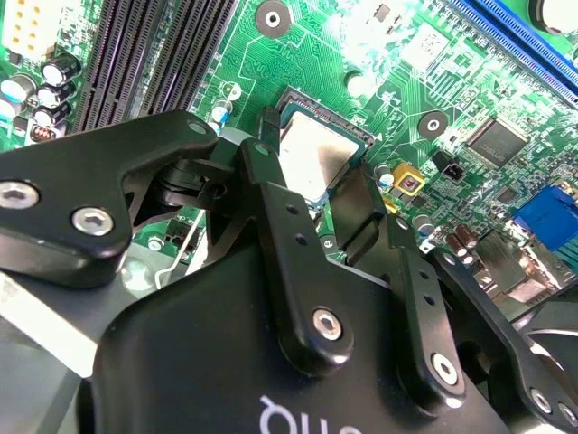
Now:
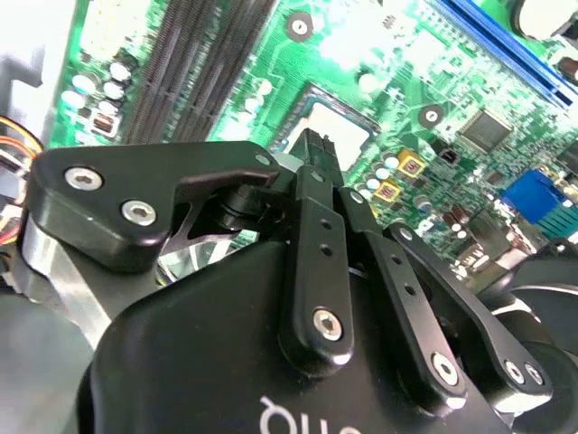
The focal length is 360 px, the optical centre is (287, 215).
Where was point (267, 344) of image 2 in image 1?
on the gripper
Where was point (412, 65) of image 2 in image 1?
[409, 65]
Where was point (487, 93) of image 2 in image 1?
[499, 98]
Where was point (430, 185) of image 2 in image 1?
[431, 204]
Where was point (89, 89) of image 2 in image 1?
[21, 97]
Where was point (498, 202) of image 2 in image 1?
[509, 222]
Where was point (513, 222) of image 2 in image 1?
[526, 245]
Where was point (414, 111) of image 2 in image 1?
[412, 119]
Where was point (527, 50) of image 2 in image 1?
[550, 45]
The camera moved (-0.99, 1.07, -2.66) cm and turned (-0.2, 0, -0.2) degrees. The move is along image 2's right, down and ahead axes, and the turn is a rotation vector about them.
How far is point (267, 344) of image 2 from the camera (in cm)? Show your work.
Match in image 1: it moves with the camera, so can't triangulate
Depth by eye ≈ 6.5 cm
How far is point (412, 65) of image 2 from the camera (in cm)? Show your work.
Match in image 1: (409, 65)
Lens distortion: small
Without the rotation = (409, 65) rotated by (0.2, 0, 0.2) degrees = (410, 64)
Shift in x = 410 − 412 = -2 px, too small to triangulate
Depth by eye ≈ 15.7 cm
